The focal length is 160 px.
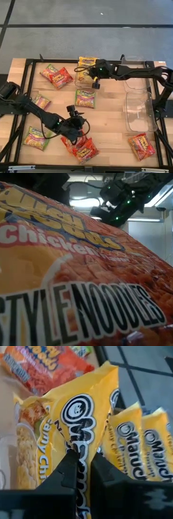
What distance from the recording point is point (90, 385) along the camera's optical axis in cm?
9.5

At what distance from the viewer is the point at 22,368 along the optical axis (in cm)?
23.7

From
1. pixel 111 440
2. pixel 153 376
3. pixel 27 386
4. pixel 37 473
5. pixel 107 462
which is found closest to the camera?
pixel 107 462

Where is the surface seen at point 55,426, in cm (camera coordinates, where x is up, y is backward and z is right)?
(0.4, -10.5, -2.1)

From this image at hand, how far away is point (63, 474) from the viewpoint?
0.069m

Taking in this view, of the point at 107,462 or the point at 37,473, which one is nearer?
the point at 107,462

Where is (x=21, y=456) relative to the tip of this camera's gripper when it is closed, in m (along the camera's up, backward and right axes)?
(-0.005, -0.032, -0.054)

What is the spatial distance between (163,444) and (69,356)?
193mm

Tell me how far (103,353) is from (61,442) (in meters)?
0.342

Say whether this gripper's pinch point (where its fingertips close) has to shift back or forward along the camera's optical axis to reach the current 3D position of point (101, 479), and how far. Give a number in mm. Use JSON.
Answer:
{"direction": "back", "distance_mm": 43}

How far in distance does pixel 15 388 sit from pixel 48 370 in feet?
0.221

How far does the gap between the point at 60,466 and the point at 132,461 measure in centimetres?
12.9

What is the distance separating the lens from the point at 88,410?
0.092 meters

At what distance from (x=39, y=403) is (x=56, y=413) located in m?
0.025

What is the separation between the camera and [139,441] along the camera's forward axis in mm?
195

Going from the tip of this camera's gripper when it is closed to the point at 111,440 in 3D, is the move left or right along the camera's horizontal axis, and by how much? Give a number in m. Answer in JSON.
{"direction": "right", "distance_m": 0.037}

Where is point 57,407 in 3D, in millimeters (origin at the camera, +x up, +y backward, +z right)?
(17, -101, -19)

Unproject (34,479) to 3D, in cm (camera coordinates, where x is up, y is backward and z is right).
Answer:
(-3.9, -12.3, -4.3)

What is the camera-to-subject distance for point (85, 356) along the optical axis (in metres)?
0.361

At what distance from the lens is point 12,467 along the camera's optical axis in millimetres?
199

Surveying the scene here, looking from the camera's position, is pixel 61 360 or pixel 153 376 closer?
pixel 61 360

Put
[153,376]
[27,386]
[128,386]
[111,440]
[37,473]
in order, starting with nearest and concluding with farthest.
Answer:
[37,473], [111,440], [27,386], [128,386], [153,376]

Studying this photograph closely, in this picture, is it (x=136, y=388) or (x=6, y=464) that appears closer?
(x=6, y=464)

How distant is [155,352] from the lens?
2.396 m

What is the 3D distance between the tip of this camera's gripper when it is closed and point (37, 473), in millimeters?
36

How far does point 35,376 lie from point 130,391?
1662 mm

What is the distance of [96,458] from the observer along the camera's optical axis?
90mm
